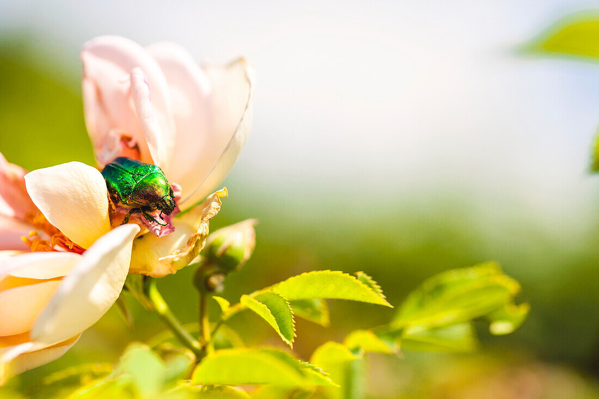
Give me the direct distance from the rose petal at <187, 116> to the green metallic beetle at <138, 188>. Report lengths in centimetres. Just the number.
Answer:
3.1
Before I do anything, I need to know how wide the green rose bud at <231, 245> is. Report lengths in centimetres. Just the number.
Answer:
1.1
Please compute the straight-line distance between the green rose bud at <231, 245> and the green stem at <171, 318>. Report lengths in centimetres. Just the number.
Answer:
2.4
